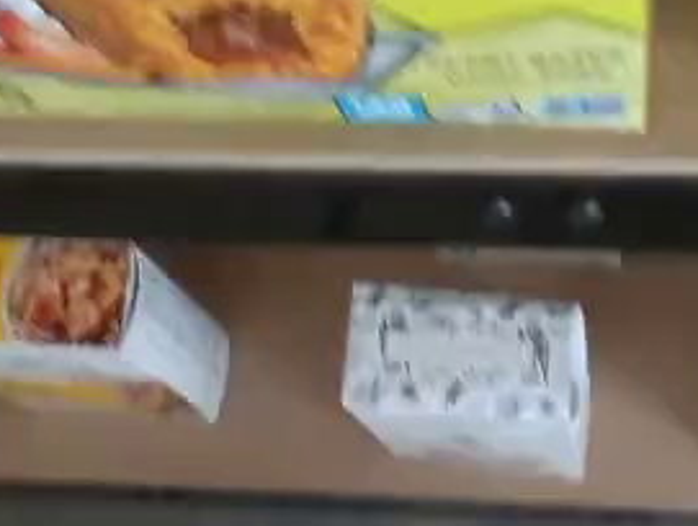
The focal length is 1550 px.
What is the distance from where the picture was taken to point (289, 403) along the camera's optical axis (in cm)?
102.2

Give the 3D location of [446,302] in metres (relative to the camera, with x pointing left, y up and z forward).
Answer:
(-0.052, -0.021, 0.824)

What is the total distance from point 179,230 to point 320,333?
626mm

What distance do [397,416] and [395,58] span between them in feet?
1.757

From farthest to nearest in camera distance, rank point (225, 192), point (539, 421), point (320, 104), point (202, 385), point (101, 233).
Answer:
point (202, 385)
point (539, 421)
point (101, 233)
point (225, 192)
point (320, 104)

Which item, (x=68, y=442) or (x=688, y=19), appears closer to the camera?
(x=688, y=19)

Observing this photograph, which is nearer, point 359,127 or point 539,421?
point 359,127

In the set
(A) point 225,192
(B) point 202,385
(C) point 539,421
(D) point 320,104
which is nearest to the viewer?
(D) point 320,104

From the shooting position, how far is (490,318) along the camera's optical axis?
816mm

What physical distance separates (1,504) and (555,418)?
0.484m

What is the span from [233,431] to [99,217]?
63.3 cm

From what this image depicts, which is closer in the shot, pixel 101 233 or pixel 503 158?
pixel 503 158

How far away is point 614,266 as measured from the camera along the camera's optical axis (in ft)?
3.335

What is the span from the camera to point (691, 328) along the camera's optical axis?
0.992 meters

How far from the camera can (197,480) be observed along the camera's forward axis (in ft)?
3.341

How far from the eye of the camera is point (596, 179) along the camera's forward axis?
34.4 centimetres

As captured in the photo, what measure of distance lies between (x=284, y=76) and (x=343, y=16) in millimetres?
32

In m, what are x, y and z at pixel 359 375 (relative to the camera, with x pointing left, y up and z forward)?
(-0.006, -0.059, 0.823)

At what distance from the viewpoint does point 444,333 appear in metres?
0.819

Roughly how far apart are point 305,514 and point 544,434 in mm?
286

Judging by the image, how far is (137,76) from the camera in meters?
0.330

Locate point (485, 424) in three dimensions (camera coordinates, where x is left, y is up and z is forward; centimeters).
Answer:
(-7.2, -8.5, 81.6)

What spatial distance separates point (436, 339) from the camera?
32.26 inches
